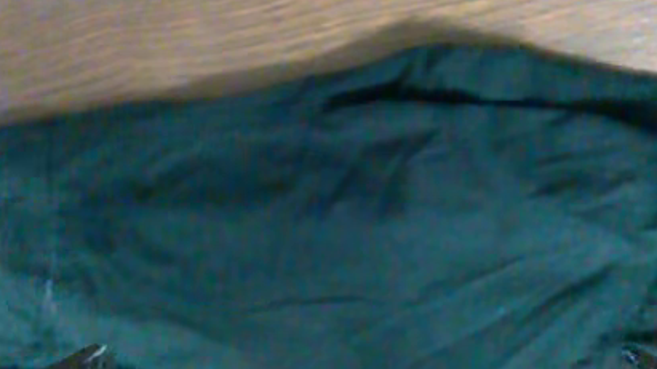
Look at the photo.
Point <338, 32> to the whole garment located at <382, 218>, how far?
0.110 metres
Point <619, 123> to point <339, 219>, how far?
0.164 metres
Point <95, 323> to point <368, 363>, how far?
0.213 metres
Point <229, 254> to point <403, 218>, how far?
0.124 metres
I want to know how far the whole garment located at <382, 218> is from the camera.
0.310 metres
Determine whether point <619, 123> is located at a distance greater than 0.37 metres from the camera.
no
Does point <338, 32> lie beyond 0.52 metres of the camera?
no
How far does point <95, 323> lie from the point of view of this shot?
0.405 metres
